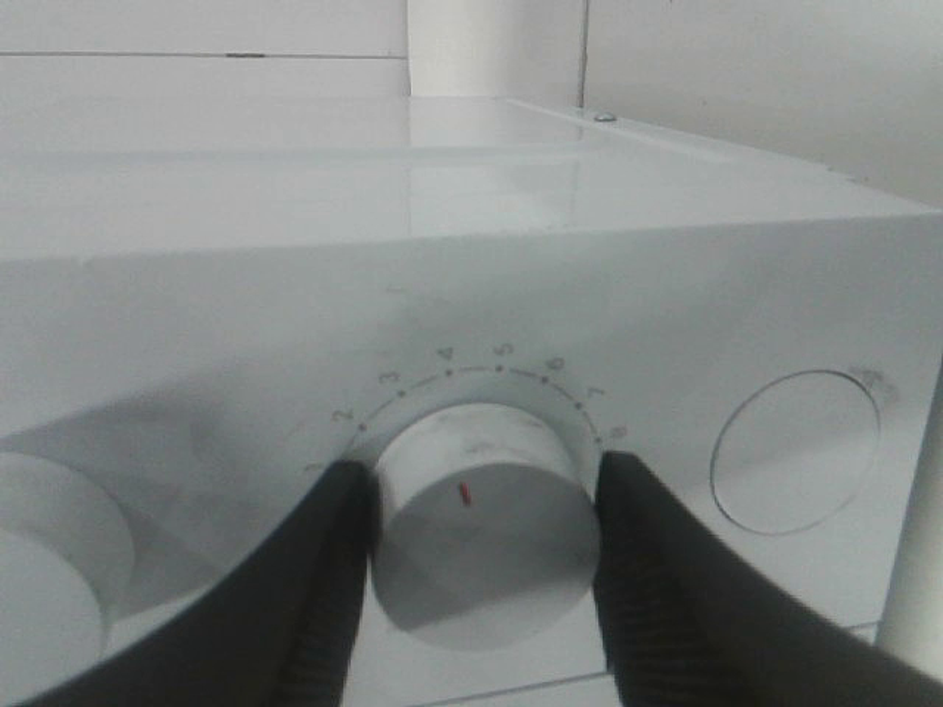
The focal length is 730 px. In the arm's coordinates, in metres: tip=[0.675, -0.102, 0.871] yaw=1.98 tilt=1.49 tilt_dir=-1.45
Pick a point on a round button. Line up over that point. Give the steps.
Round button: pixel (796, 449)
Spot straight below the gripper: (473, 518)
Error right in the picture ≈ -0.011 m (measured parallel to the ground, though from here the point appears right of the landing spot)
Error up in the picture ≈ 0.007 m
Picture right, in the arm's axes = (cos(yaw), sin(yaw)) = (cos(1.98), sin(1.98)) = (-0.398, 0.917)
Picture up, in the arm's axes = (-sin(yaw), cos(yaw)) = (-0.917, -0.398)
Move = error right × picture right + error up × picture up = -0.011 × (-0.398, 0.917) + 0.007 × (-0.917, -0.398) = (-0.002, -0.013) m
New position = tip + move = (0.675, -0.102) + (-0.002, -0.013) = (0.673, -0.115) m
Distance to move = √((-0.002)² + (-0.013)²) = 0.013 m
Lined up before the move (within 0.02 m)? 0.013 < 0.02, so yes
